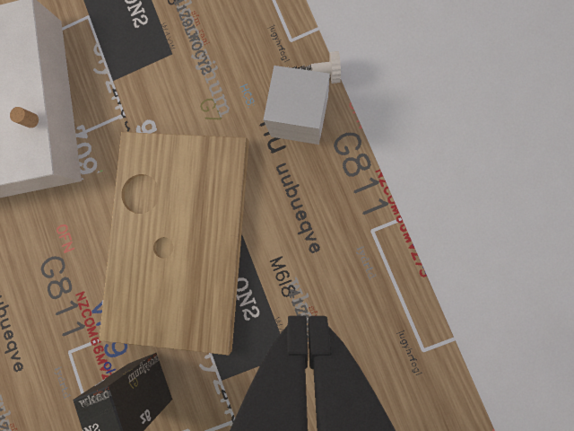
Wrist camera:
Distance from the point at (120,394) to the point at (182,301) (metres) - 0.06 m
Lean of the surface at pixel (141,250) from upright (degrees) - 90°
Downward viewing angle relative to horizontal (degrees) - 83°
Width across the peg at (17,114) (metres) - 0.01 m
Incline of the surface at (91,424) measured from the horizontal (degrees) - 0°
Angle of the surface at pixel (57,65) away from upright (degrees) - 0°
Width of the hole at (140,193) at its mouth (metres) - 0.03 m
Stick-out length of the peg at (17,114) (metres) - 0.01 m
